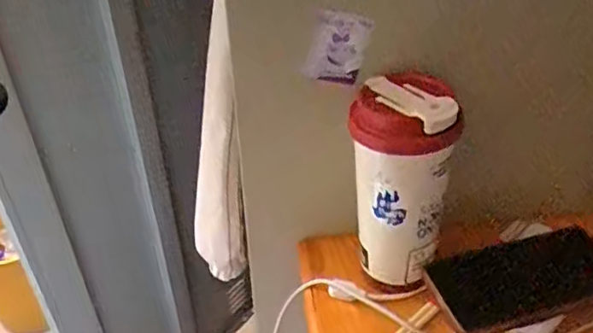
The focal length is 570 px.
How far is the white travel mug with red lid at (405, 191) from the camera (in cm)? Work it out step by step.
Edges: (402, 71), (402, 287)
True span ≈ 19.0 cm
Apparent span = 287 - 71 = 216 px
Depth = focal length × true span / apparent span = 570 × 19.0 / 216 = 50.1 cm
